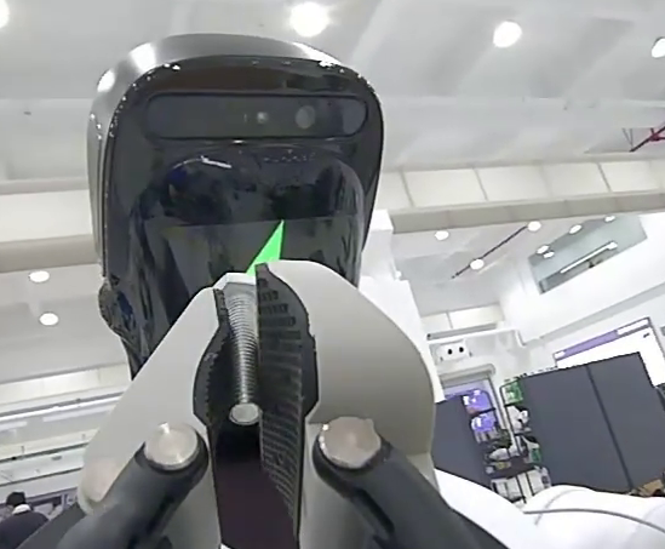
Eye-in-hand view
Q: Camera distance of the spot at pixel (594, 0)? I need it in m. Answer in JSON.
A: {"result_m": 5.446}
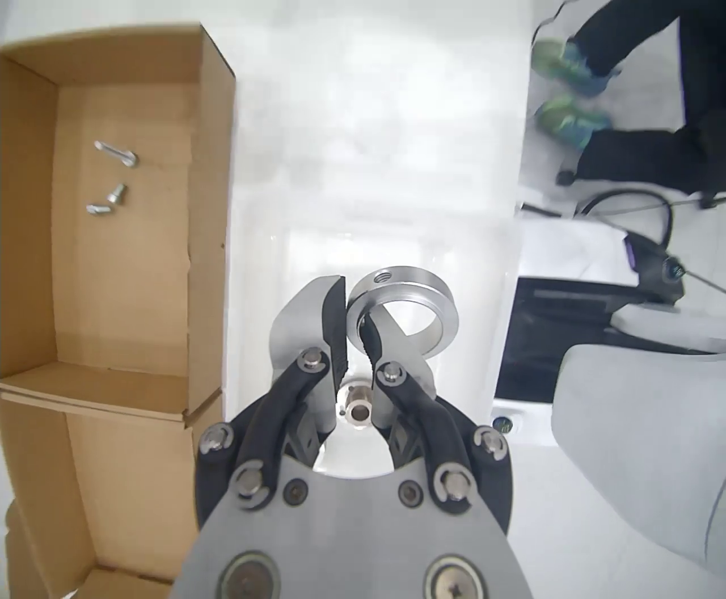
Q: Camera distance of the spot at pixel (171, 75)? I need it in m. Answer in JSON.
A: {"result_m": 0.240}
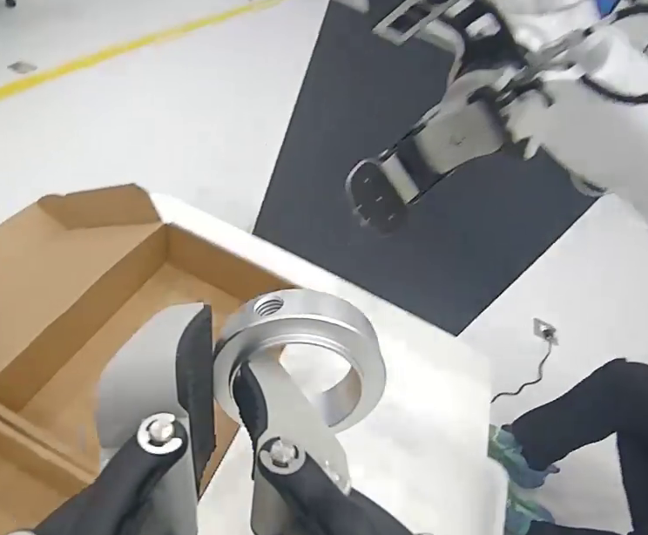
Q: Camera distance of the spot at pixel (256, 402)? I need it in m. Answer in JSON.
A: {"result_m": 0.106}
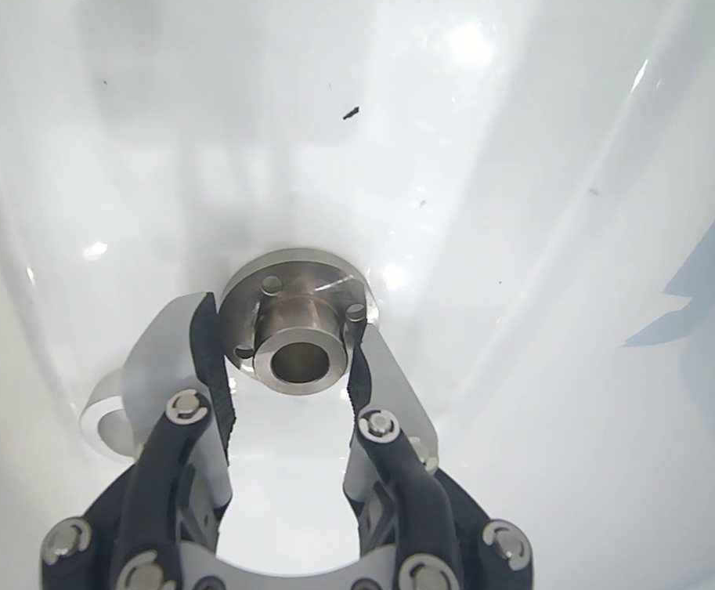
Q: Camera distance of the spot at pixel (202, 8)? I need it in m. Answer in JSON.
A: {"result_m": 0.081}
